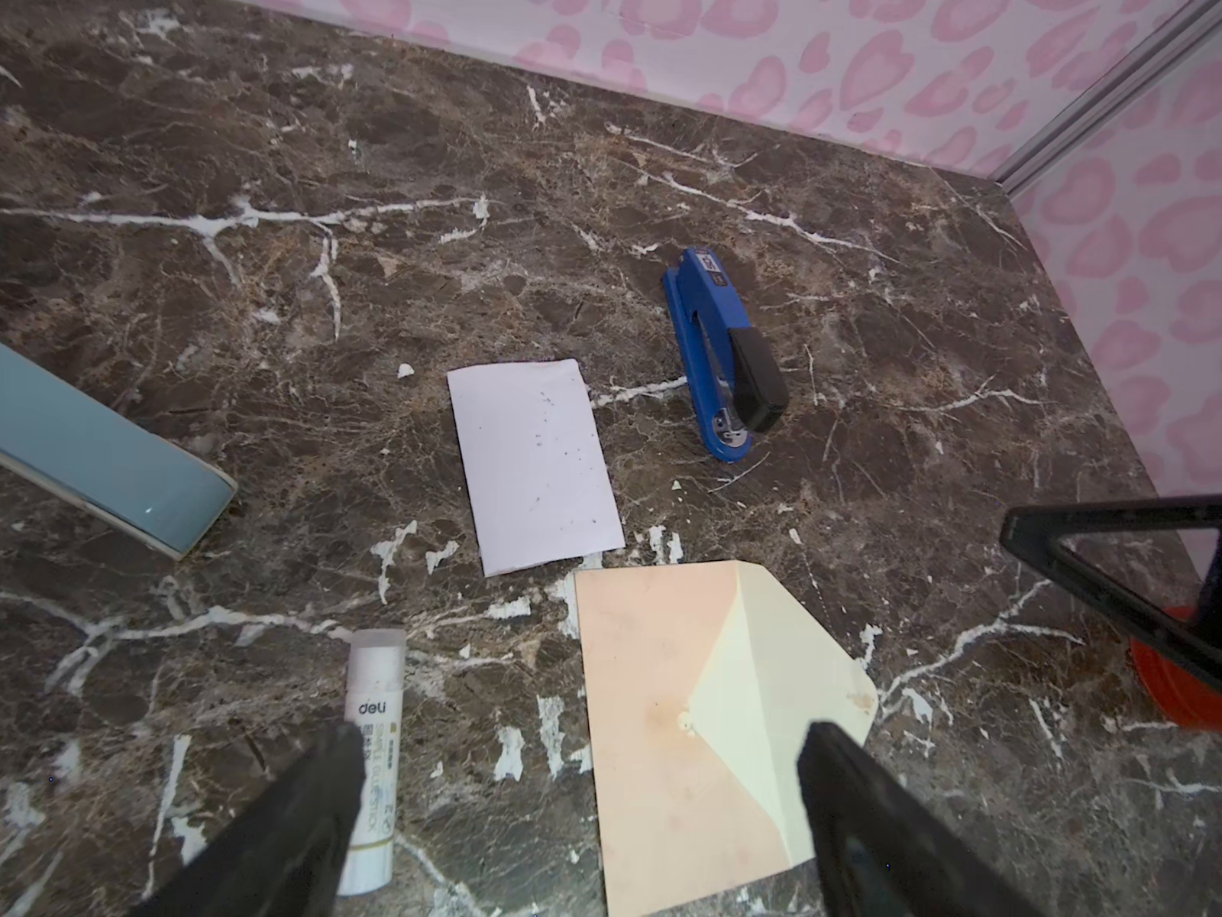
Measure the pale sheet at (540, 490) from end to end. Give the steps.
True size ≈ 12.2 cm
Edges: (513, 363), (555, 560)
Size in pixels = √((555 - 513)² + (560 - 363)²) = 201 px
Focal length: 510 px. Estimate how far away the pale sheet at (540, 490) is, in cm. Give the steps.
Distance from the camera = focal length × true size / size in pixels = 510 × 12.2 / 201 = 31.0 cm
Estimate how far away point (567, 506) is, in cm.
30.8
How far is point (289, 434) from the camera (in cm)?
28.5
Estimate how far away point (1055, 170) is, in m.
0.652
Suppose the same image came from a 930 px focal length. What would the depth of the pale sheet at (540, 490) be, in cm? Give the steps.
Distance from the camera = focal length × true size / size in pixels = 930 × 12.2 / 201 = 56.4 cm
